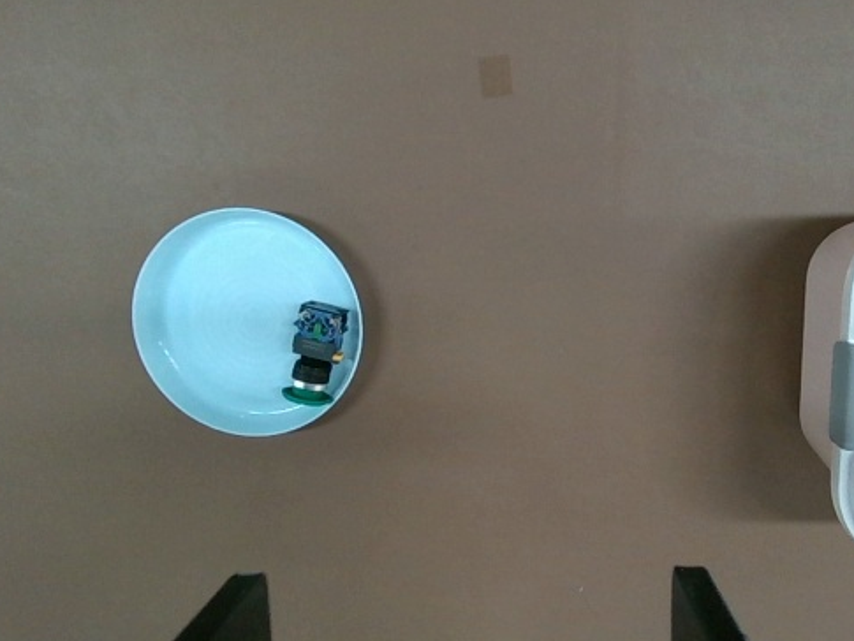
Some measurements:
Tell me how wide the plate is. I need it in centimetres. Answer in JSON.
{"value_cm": 18.7}
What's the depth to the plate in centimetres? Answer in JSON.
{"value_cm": 55.6}
